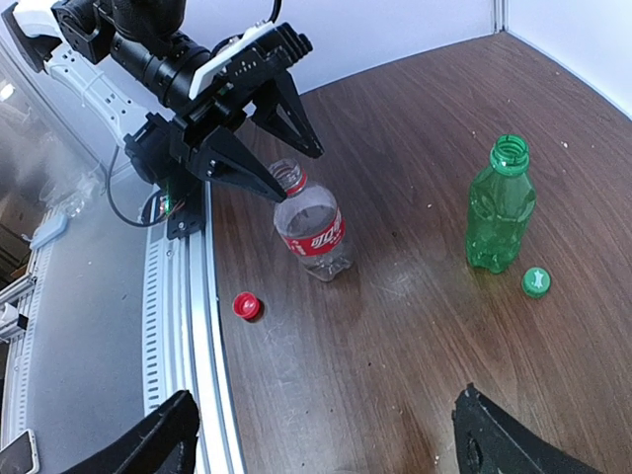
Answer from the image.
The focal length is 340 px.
Question: When packing items in order from the camera's right side to its left side, would the gripper be packed before the bottle located at column 501, row 192?
Answer: no

Question: If a hand at the photo's centre reaches for the bottle located at column 501, row 192, does it go right or left?
Answer: right

Question: If the photo is flipped horizontally, on which side of the small green cap located at column 536, row 281 would the red cap located at column 247, row 306 appear: left or right?
Answer: right

Question: Suppose a tracker confused the two and placed the red cap located at column 247, row 306 at the small green cap located at column 536, row 281's location. In the image, is its error toward the left or right?
Answer: right

